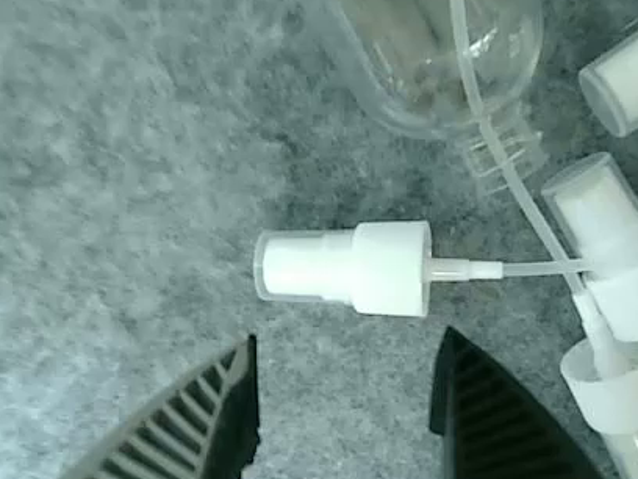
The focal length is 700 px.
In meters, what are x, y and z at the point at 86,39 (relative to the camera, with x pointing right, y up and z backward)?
(-0.059, 0.051, -0.186)

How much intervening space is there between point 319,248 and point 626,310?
7.0 centimetres

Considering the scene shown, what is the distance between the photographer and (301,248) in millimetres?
163

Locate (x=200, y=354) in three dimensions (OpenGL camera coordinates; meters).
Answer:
(-0.033, -0.032, -0.196)

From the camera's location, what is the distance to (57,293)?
19.9cm

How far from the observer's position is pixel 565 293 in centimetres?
17.7

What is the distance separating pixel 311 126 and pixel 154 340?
7.4 centimetres

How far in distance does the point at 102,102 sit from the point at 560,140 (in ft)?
0.381

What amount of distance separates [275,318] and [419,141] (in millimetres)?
60

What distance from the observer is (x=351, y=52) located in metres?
0.168

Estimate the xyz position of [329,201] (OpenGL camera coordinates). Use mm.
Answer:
(3, 10, -185)

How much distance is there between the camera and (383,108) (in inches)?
6.72

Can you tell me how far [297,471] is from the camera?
197mm

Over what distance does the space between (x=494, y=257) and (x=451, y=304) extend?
17 mm

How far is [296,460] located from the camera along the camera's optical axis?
0.197 meters

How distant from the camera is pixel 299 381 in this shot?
0.193 meters

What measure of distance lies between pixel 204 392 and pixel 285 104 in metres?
0.090

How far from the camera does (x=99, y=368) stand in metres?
0.201
